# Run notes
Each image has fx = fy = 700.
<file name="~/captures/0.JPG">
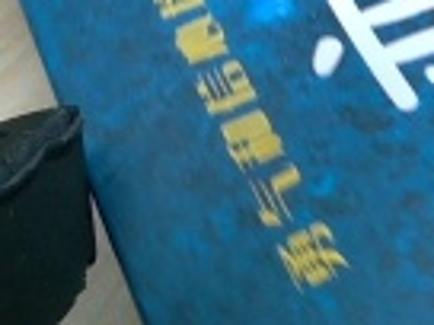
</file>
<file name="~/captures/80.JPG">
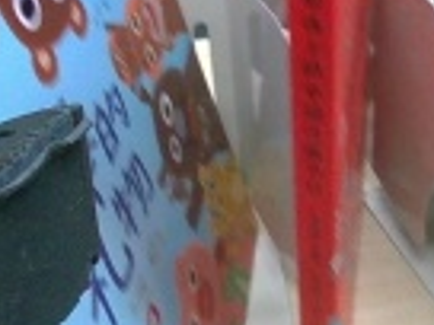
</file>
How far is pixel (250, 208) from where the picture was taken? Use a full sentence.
The z-distance from the camera to pixel (250, 208) is 37.3 centimeters.
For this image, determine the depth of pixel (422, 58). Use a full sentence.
As far as I can tell, pixel (422, 58) is 27.6 centimeters from the camera.
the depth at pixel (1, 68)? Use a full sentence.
The camera's distance to pixel (1, 68) comes out to 18.0 centimeters.
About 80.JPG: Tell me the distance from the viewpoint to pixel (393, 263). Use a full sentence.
The camera's distance to pixel (393, 263) comes out to 35.7 centimeters.
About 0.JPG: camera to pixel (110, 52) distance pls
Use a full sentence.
The camera's distance to pixel (110, 52) comes out to 10.4 centimeters.
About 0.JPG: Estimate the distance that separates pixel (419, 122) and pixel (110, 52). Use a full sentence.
As the crow flies, pixel (419, 122) to pixel (110, 52) is 4.6 centimeters.
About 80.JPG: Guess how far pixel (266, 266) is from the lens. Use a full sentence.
From where the picture was taken, pixel (266, 266) is about 36.3 centimeters away.
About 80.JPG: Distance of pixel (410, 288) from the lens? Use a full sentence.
Relative to the camera, pixel (410, 288) sits at a depth of 34.3 centimeters.
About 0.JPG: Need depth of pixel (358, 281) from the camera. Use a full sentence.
The depth of pixel (358, 281) is 8.7 centimeters.
